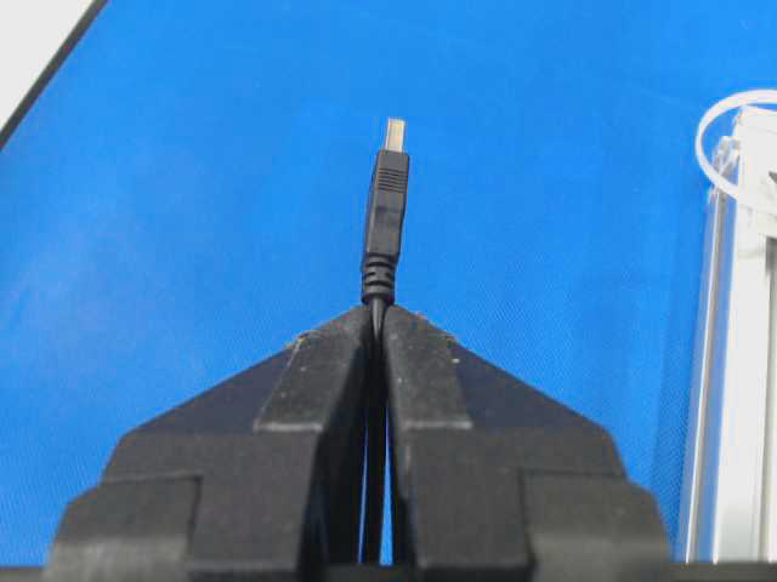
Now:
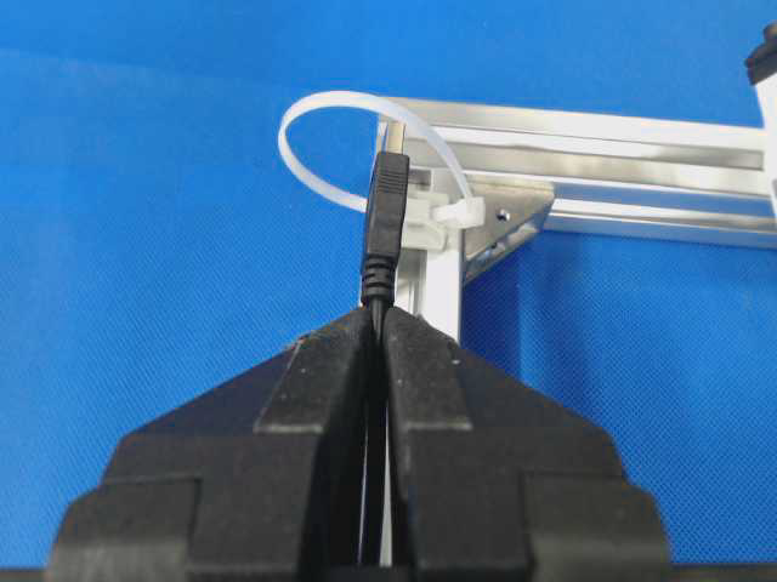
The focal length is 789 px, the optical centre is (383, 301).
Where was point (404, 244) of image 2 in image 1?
[768, 233]
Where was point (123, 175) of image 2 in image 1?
[490, 142]
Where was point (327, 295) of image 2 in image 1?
[669, 273]
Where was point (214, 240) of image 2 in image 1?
[569, 210]
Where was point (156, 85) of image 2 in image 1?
[517, 70]
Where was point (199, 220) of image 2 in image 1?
[556, 190]
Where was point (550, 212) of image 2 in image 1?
out of view
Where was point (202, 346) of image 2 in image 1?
[559, 296]
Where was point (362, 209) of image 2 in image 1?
[740, 200]
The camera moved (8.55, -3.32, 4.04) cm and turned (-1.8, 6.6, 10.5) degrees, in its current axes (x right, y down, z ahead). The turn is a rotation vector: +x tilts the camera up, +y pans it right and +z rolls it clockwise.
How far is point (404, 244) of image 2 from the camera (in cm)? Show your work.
In image 1: (768, 233)
Lens distortion: small
With the camera's turn undone = (768, 233) rotated by (1.8, -6.6, -10.5) degrees = (643, 154)
Parallax in x = 643 - 404 = 239 px
Pixels from centre = 643 - 383 = 260 px
Depth = (focal length * move right - pixels from centre * move ahead) / parallax = (789 * 8.55 - 260 * 4.04) / 239 = (6745.95 - 1050.4) / 239 = 5695.55 / 239 = 23.8 cm
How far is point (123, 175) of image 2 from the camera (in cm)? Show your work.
In image 1: (490, 142)
Lens distortion: small
With the camera's turn undone = (490, 142) rotated by (1.8, -6.6, -10.5) degrees = (366, 109)
Parallax in x = 366 - 123 = 243 px
Pixels from centre = 366 - 383 = -17 px
Depth = (focal length * move right - pixels from centre * move ahead) / parallax = (789 * 8.55 - (-17) * 4.04) / 243 = (6745.95 - (-68.68)) / 243 = 6814.63 / 243 = 28.0 cm
